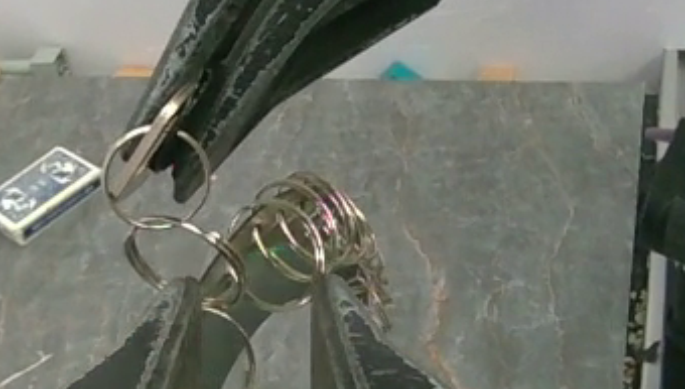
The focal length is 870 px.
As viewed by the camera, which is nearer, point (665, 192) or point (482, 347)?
point (665, 192)

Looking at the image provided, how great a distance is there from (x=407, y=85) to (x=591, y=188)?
0.204 meters

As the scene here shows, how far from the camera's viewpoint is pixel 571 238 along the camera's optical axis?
0.600m

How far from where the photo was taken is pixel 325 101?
77.5 centimetres

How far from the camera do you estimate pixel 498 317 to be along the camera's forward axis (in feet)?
1.830

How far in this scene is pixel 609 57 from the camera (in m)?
0.764

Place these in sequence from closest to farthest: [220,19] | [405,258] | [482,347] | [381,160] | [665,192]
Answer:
[220,19] → [665,192] → [482,347] → [405,258] → [381,160]

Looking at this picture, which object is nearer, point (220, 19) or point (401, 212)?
point (220, 19)

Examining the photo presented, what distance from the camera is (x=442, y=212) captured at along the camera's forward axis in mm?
642

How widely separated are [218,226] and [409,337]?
0.189m

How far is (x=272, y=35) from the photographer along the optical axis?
0.466ft

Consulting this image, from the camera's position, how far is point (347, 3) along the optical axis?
156 millimetres

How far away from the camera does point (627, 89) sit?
71.9cm

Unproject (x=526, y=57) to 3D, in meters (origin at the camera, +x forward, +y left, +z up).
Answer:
(0.785, -0.161, 0.121)

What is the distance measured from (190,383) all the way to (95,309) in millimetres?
526

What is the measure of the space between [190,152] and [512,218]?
0.496m

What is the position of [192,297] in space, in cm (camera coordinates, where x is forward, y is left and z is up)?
(13.5, 2.4, -1.6)

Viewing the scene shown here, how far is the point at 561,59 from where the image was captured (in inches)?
30.54

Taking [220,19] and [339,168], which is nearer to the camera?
[220,19]

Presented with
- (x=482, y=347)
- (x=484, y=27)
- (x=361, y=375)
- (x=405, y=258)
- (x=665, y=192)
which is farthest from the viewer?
(x=484, y=27)

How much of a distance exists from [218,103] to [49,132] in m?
0.715

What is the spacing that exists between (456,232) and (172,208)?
227 millimetres

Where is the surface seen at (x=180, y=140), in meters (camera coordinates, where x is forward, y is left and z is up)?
(0.151, 0.029, 0.010)
